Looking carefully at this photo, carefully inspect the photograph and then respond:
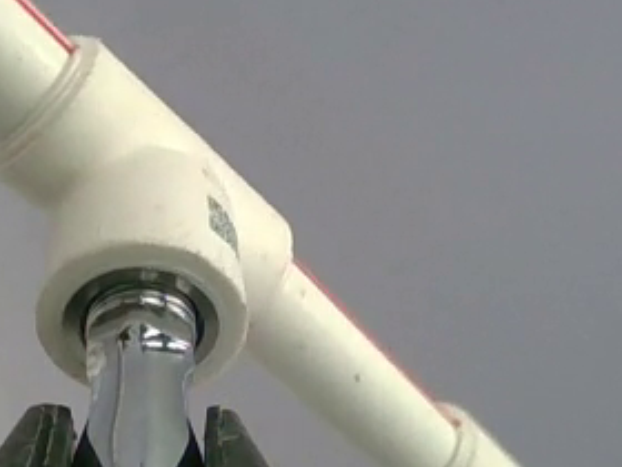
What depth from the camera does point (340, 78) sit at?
0.507m

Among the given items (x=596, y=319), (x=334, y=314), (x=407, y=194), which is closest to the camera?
(x=334, y=314)

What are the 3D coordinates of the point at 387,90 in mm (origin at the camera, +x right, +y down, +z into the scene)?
(41, -79, 510)

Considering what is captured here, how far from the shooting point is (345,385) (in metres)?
0.205

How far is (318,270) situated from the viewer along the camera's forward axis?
1.829 ft

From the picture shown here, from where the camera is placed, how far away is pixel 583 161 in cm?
52.7

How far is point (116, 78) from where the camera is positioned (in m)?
0.161

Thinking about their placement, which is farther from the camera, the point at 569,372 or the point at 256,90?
the point at 569,372

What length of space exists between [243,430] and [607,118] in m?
0.434

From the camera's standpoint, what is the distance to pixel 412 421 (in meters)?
0.223

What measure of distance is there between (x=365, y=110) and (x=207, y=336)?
37.6 cm

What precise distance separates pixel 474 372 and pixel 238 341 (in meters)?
0.463

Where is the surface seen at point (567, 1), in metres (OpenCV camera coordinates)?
(0.130, -0.119, 0.487)

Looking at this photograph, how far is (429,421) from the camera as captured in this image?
229 millimetres

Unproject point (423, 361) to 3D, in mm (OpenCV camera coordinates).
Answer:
(73, 85, 590)

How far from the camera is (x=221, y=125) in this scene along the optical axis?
1.691ft

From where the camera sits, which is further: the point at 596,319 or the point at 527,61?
the point at 596,319

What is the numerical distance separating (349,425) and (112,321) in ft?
0.293

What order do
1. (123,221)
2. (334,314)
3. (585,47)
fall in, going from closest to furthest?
1. (123,221)
2. (334,314)
3. (585,47)

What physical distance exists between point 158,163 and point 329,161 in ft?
1.218

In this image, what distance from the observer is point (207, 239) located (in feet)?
0.496

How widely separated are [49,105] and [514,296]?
456 mm

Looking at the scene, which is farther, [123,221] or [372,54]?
[372,54]
